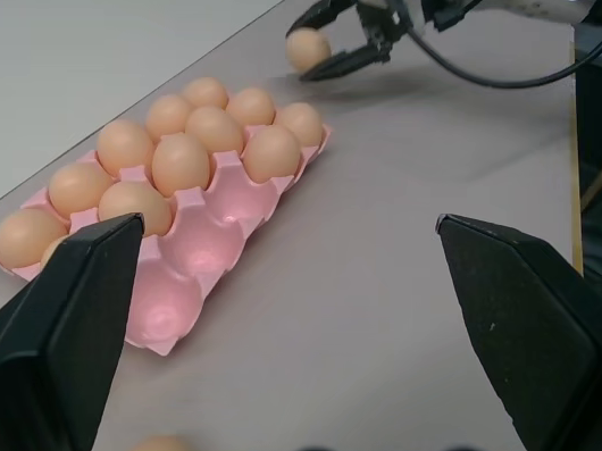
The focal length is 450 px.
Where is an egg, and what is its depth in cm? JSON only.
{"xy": [25, 233], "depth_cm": 24.1}
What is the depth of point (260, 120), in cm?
34.8
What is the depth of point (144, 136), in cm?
31.1
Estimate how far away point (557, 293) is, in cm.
6.7
